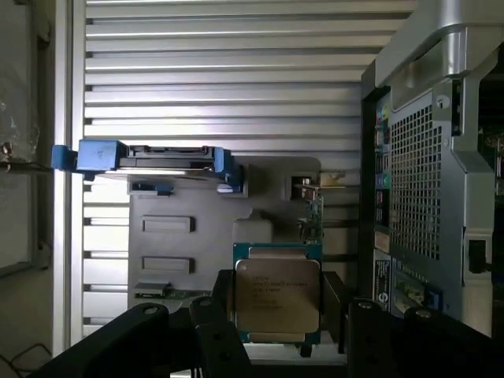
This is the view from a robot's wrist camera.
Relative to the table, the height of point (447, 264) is 15.0 cm.
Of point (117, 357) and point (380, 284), point (117, 357) is higher.
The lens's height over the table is 35.7 cm.
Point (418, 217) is 11.0 cm above the table.
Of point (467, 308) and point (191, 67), point (191, 67) is lower.
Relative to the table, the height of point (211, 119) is 0.0 cm.
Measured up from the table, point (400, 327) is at 25.8 cm.
